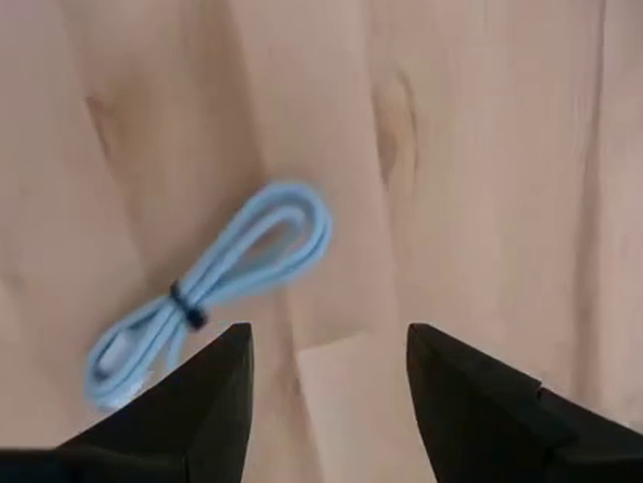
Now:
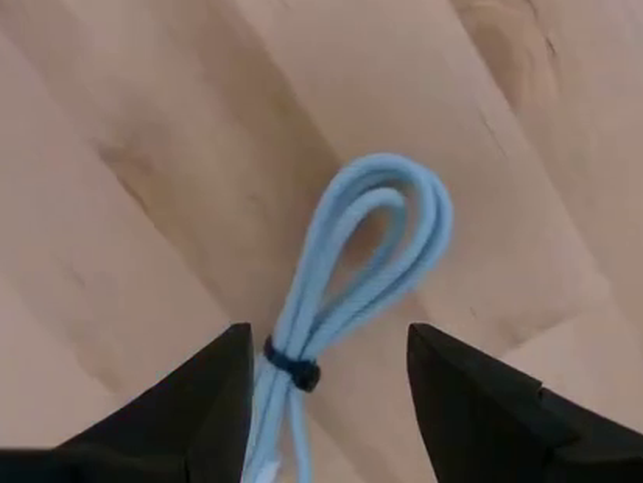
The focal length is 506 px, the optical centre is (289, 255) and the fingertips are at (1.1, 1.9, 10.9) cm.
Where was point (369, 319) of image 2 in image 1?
[245, 292]
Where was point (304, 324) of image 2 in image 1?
[207, 284]
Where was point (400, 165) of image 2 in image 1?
[310, 197]
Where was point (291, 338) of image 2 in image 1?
[194, 291]
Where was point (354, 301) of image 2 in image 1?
[246, 279]
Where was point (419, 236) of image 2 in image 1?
[304, 248]
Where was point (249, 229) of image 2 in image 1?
[184, 199]
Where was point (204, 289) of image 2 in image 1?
[129, 232]
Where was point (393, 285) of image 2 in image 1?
[274, 276]
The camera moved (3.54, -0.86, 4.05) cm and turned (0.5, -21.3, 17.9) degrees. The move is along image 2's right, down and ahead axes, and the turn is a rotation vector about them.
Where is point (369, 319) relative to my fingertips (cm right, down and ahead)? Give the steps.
Match in image 1: (245, 292)
Lens distortion: small
Without the rotation = (245, 292) rotated by (-0.5, 21.3, -17.9) degrees = (449, 280)
Shift in x = 449 - 369 = 80 px
Pixels from centre = 449 - 289 = 160 px
Depth = (focal length × move right - pixels from centre × move ahead) / shift = (506 × 3.54 - 160 × 4.05) / 80 = (1791.24 - 648) / 80 = 1143.24 / 80 = 14.3 cm
Right of the camera = (x - centre x) × depth / focal length = (369 - 289) × 14.3 / 506 = 2.3 cm
Down from the camera = (y - centre y) × depth / focal length = (319 - 255) × 14.3 / 506 = 1.8 cm
Offset = (right, down, depth) - fingertips = (2.3, 1.8, 14.3) - (1.1, 1.9, 10.9) = (1.2, -0.1, 3.4) cm
Would the fingertips close on that exact spot? no
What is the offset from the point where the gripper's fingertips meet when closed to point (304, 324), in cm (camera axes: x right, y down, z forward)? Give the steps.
Match in image 1: (207, 284)
Lens distortion: small
Without the rotation = (207, 284) rotated by (-0.5, 21.3, -17.9) degrees = (408, 283)
Shift in x = 408 - 304 = 104 px
Pixels from centre = 408 - 289 = 119 px
Depth = (focal length × move right - pixels from centre × move ahead) / shift = (506 × 3.54 - 119 × 4.05) / 104 = (1791.24 - 481.95) / 104 = 1309.29 / 104 = 12.6 cm
Right of the camera = (x - centre x) × depth / focal length = (304 - 289) × 12.6 / 506 = 0.4 cm
Down from the camera = (y - centre y) × depth / focal length = (324 - 255) × 12.6 / 506 = 1.7 cm
Offset = (right, down, depth) - fingertips = (0.4, 1.7, 12.6) - (1.1, 1.9, 10.9) = (-0.7, -0.2, 1.7) cm
Would the fingertips close on that exact spot? no
